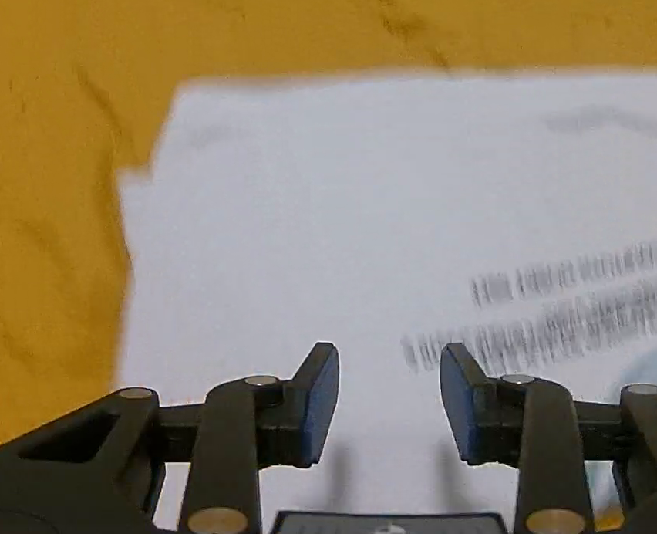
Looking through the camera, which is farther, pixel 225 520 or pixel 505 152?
pixel 505 152

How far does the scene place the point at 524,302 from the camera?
10.48 inches

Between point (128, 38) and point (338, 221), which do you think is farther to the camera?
point (128, 38)

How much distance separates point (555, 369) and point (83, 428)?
0.202 metres

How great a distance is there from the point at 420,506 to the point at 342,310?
10.2 cm

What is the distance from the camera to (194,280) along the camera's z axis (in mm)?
273

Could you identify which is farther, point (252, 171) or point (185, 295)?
point (252, 171)

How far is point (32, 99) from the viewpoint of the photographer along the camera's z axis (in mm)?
406

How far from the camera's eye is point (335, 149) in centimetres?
35.0

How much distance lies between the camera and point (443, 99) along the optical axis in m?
0.387

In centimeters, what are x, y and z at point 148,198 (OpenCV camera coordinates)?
(-10.3, -3.7, 31.5)

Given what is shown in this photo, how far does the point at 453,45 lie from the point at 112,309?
0.376 m

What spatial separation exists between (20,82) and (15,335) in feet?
0.913

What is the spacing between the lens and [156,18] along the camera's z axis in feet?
1.693

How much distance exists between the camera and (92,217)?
31.3 cm

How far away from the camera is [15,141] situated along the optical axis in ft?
1.194

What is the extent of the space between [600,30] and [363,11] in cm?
25.6

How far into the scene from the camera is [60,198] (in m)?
0.324

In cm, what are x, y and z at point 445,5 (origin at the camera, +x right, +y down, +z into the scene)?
(11.9, -27.2, 54.6)

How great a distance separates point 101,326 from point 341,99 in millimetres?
222

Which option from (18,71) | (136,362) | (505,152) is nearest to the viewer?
(136,362)

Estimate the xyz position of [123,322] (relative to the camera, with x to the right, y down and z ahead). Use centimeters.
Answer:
(-9.6, 2.7, 25.8)

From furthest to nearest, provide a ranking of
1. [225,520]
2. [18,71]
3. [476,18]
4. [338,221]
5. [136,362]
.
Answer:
[476,18] > [18,71] > [338,221] > [136,362] > [225,520]
